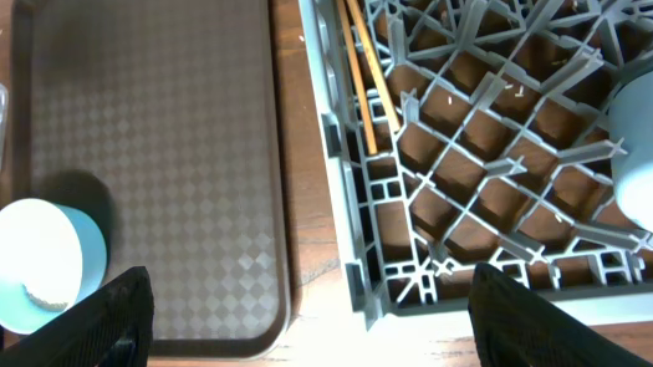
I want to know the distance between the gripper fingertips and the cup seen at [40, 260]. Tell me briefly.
approx 0.419 m
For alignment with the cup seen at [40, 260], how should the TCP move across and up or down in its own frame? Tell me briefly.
It's 0.277 m to the left and 0.195 m down.
